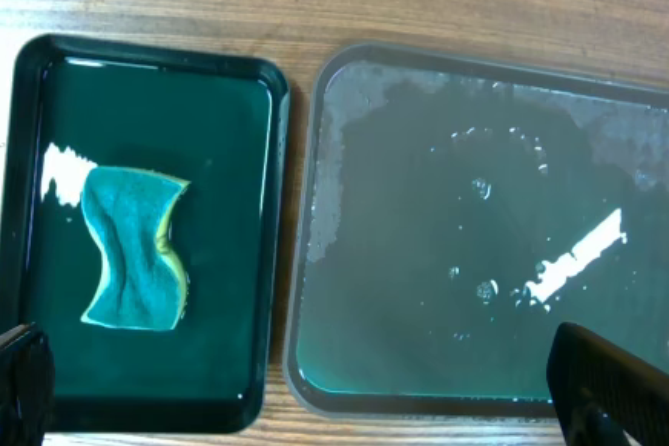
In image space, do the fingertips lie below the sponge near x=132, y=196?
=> Yes.
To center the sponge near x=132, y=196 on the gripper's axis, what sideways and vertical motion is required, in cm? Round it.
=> The gripper should go 12 cm to the left and 9 cm down.
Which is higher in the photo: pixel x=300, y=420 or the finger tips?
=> The finger tips are higher in the photo.
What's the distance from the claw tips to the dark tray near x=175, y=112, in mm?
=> About 309 mm.
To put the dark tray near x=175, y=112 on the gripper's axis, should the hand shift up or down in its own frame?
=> Move down.
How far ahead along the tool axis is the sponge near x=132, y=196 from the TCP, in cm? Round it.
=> Close to 23 cm.
